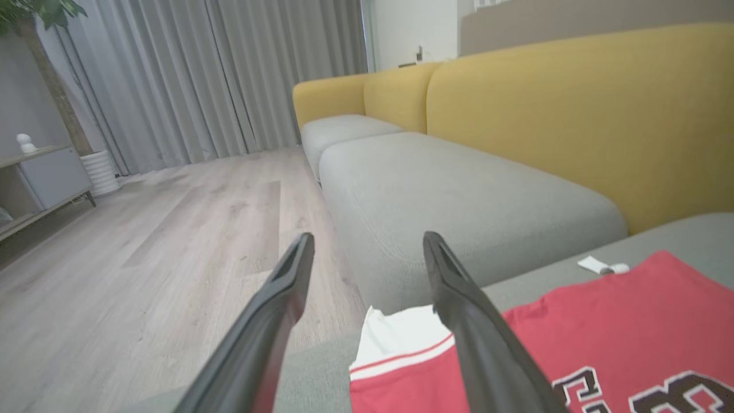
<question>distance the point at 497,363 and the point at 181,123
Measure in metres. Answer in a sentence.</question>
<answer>In the real scene, the point at 497,363 and the point at 181,123 are separated by 3.65 meters, point to point.</answer>
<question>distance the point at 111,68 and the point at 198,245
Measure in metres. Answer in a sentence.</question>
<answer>In the real scene, the point at 111,68 and the point at 198,245 are separated by 2.61 meters, point to point.</answer>
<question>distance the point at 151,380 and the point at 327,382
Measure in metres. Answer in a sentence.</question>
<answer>In the real scene, the point at 151,380 and the point at 327,382 are separated by 0.73 meters, point to point.</answer>
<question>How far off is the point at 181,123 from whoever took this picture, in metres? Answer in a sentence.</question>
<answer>By my estimate, the point at 181,123 is 2.92 meters from the camera.</answer>
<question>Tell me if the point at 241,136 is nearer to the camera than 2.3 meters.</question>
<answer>No.</answer>
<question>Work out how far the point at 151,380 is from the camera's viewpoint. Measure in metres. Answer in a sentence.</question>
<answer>Measured from the camera, the point at 151,380 is 0.71 meters away.</answer>
